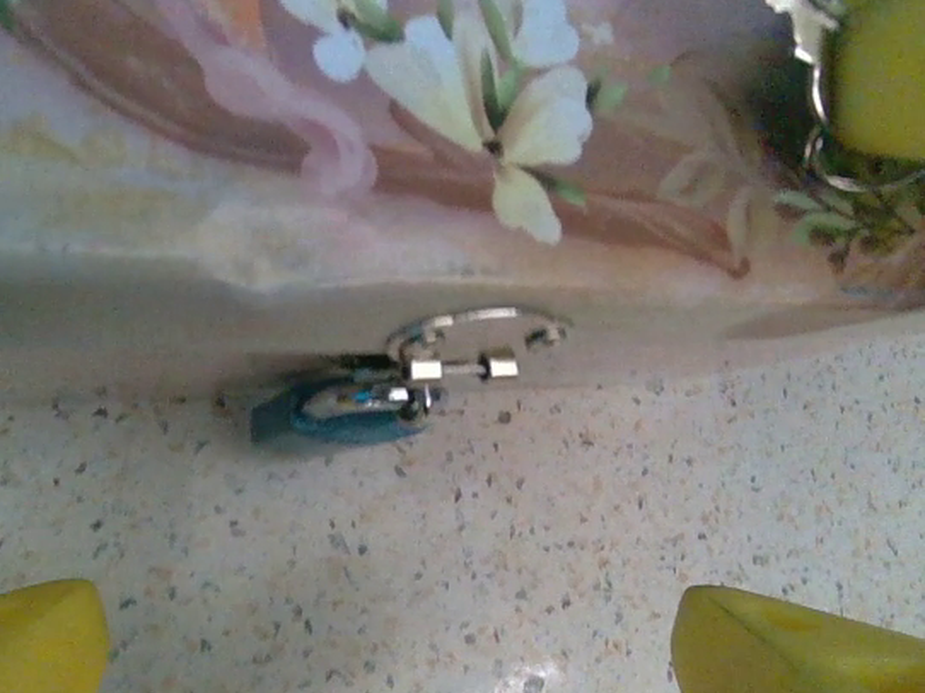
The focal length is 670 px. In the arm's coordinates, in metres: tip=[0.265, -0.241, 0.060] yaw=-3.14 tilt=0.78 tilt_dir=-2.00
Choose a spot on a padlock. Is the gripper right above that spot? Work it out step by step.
Padlock: pixel (342, 403)
Going straight down, the gripper lands at: (297, 588)
Error right in the image ≈ -0.007 m, after correcting for the viewing angle (in raw pixels, the point is right of the landing spot)
Error up in the image ≈ 0.030 m
Image right, in the arm's axes = (cos(yaw), sin(yaw)) = (cos(-3.14), sin(-3.14)) = (-1.000, -0.002)
Image up, in the arm's axes = (-sin(yaw), cos(yaw)) = (0.002, -1.000)
Move = error right · image right + error up · image up = -0.007 · (-1.000, -0.002) + 0.030 · (0.002, -1.000) = (0.007, -0.030) m
Target = tip + move = (0.265, -0.241) + (0.007, -0.030) = (0.272, -0.271) m
Distance to move = √(0.007² + (-0.030)²) = 0.031 m
Lined up (within 0.02 m)? 0.031 ≥ 0.02, so no
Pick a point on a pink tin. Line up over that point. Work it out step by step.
Pink tin: pixel (142, 222)
Going straight down, the gripper lands at: (297, 588)
Error right in the image ≈ -0.037 m
Error up in the image ≈ 0.037 m
Image right, in the arm's axes = (cos(yaw), sin(yaw)) = (cos(-3.14), sin(-3.14)) = (-1.000, -0.002)
Image up, in the arm's axes = (-sin(yaw), cos(yaw)) = (0.002, -1.000)
Move = error right · image right + error up · image up = -0.037 · (-1.000, -0.002) + 0.037 · (0.002, -1.000) = (0.037, -0.037) m
Target = tip + move = (0.265, -0.241) + (0.037, -0.037) = (0.302, -0.278) m
Distance to move = √(0.037² + (-0.037)²) = 0.052 m
Lined up before the move (within 0.02 m)? 0.052 ≥ 0.02, so no
